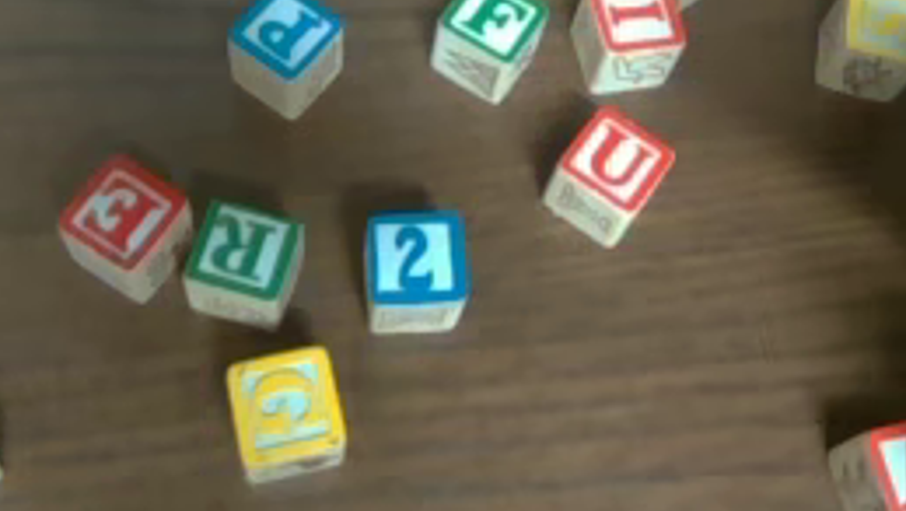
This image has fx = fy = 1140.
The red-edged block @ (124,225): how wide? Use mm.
~37 mm.
